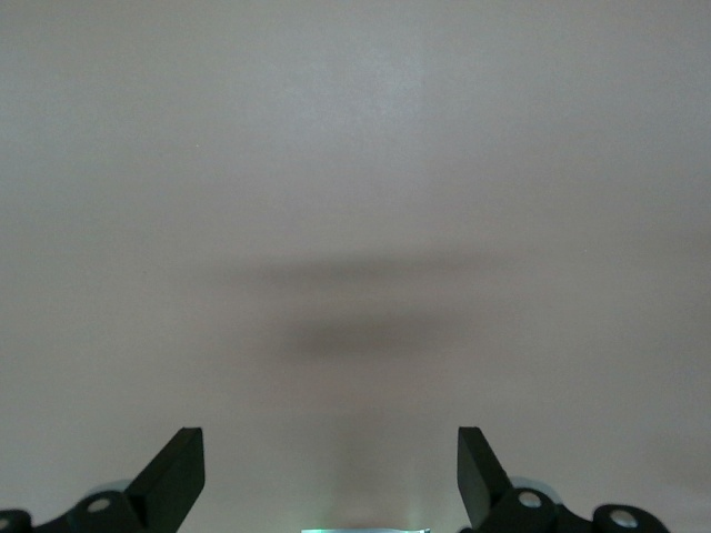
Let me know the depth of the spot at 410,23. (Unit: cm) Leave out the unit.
47
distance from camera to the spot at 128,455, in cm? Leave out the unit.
62
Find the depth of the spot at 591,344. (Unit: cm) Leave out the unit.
56
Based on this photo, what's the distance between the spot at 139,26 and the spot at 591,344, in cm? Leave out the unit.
67
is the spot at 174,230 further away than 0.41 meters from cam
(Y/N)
Y.
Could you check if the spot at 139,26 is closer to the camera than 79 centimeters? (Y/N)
Y.
